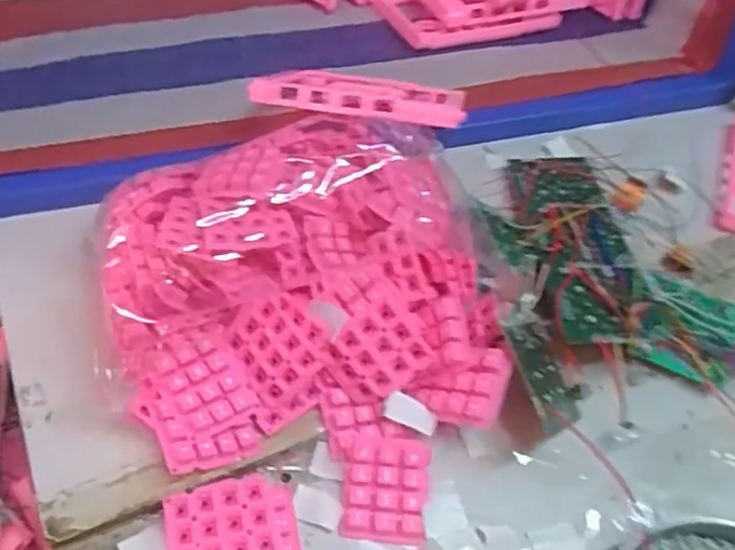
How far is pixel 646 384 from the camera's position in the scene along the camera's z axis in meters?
0.453

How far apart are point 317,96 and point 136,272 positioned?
0.203 m

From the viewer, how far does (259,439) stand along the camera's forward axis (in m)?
0.388

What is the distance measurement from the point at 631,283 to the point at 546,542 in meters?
0.191

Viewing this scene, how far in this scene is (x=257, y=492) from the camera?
1.186 feet

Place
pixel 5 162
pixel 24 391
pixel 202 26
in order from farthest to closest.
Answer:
pixel 202 26 > pixel 5 162 > pixel 24 391

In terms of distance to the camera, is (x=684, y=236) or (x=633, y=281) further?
(x=684, y=236)

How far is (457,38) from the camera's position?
691 millimetres

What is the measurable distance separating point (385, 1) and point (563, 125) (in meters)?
0.259

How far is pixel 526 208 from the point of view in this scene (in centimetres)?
53.9

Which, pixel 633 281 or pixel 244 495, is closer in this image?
pixel 244 495

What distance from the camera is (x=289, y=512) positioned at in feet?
1.201

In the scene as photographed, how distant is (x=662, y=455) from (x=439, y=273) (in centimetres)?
17.7

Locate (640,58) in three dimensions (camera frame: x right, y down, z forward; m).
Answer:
(0.276, -0.220, 0.704)

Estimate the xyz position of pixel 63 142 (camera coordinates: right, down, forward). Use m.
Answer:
(-0.264, -0.115, 0.547)

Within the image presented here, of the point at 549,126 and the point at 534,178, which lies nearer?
the point at 534,178

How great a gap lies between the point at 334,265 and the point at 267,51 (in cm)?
35.2

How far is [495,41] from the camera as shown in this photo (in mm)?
706

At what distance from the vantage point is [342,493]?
37.6 centimetres

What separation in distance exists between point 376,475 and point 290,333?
98 millimetres

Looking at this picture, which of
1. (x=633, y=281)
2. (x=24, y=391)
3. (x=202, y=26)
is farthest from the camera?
(x=202, y=26)

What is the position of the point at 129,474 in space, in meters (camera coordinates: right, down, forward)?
(-0.140, 0.118, 0.366)

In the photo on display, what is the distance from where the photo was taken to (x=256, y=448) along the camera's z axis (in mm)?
383
